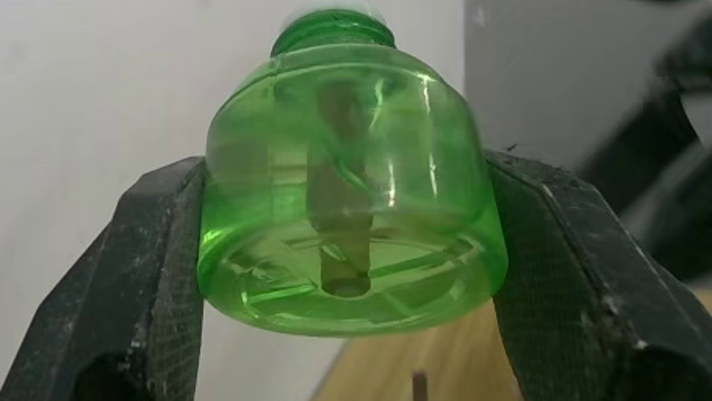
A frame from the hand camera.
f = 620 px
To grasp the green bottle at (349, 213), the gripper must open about 0.042 m.
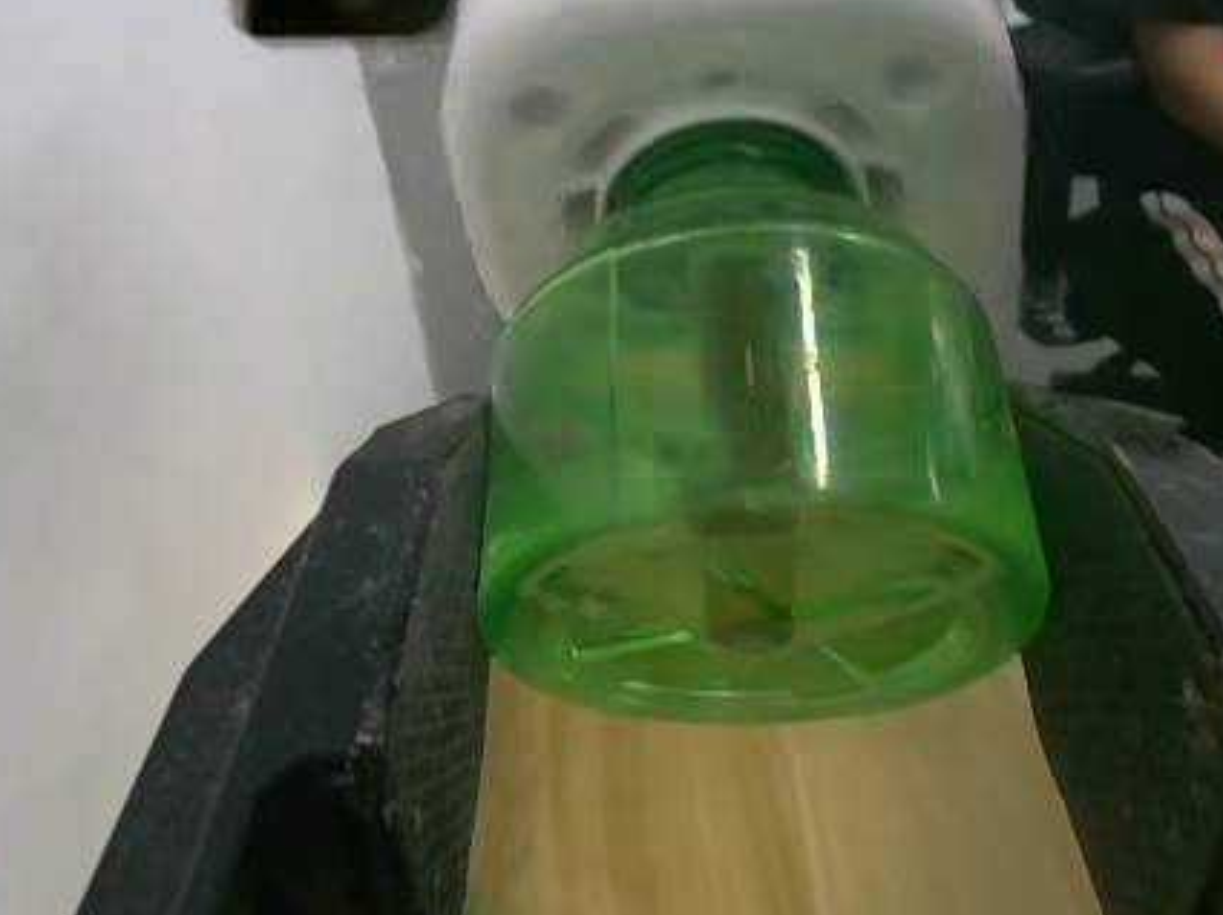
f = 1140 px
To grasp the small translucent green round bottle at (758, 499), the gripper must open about 0.040 m.
